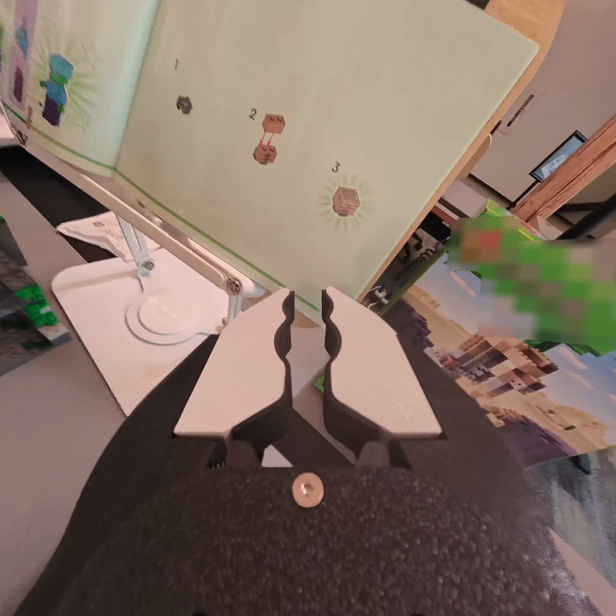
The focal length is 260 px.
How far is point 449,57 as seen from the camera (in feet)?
0.423

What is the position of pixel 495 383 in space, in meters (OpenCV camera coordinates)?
(0.161, 0.065, 0.222)

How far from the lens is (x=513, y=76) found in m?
0.126

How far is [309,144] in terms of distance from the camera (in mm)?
151

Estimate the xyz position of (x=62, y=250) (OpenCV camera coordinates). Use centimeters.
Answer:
(-31.2, -7.3, 32.8)

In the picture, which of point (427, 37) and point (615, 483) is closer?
point (427, 37)

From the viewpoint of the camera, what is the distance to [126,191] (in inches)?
7.33

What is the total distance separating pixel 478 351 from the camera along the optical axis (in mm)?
219

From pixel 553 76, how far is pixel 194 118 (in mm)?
6808

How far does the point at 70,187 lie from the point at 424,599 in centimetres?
56.7

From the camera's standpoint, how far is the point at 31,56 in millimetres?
167

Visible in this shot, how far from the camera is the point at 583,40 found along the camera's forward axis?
3923 mm

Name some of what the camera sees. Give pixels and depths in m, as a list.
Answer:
- lego box [500, 383]: 0.220 m
- partly built model [22, 310]: 0.237 m
- white stand [99, 300]: 0.303 m

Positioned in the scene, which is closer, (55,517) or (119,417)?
(55,517)

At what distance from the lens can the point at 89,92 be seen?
166mm

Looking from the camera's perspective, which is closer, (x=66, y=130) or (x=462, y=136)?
(x=462, y=136)

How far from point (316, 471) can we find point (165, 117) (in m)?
0.213

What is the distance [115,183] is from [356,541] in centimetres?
24.5
